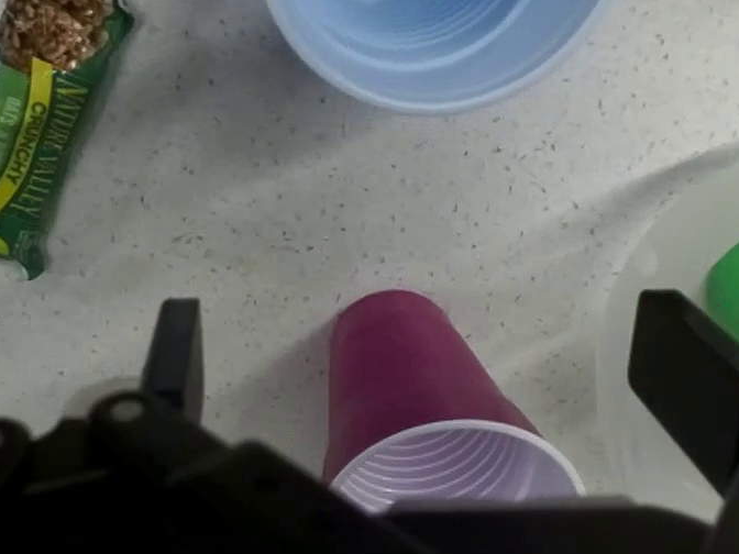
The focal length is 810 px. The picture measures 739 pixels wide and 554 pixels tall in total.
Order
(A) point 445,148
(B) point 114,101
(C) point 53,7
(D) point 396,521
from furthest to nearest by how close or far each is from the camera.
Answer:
(A) point 445,148
(B) point 114,101
(C) point 53,7
(D) point 396,521

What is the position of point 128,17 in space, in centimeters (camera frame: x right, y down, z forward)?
(-8.9, -9.6, 28.6)

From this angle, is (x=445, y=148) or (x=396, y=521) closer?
(x=396, y=521)

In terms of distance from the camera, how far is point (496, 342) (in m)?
0.390

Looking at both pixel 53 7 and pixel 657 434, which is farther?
pixel 657 434

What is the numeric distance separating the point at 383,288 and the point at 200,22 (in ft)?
0.464

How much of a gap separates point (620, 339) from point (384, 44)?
0.679 ft

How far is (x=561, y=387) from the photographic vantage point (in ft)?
1.331

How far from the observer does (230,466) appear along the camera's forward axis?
0.096m

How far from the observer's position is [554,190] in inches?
14.09

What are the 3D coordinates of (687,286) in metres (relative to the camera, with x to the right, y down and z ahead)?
(0.142, 0.004, 0.387)

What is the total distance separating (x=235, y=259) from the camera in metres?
0.350

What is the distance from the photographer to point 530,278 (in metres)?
0.376

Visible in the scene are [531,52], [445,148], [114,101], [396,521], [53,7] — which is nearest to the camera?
[396,521]

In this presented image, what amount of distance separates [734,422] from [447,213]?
225 millimetres

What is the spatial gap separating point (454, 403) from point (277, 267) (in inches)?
4.87

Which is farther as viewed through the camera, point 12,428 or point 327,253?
point 327,253

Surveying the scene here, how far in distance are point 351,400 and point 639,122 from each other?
17.2cm

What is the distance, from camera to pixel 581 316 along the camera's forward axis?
388mm

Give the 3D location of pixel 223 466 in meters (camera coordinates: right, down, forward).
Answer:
(-0.017, 0.023, 0.096)

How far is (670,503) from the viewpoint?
415mm

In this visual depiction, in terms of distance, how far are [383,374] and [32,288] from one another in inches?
6.52

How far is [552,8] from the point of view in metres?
0.238
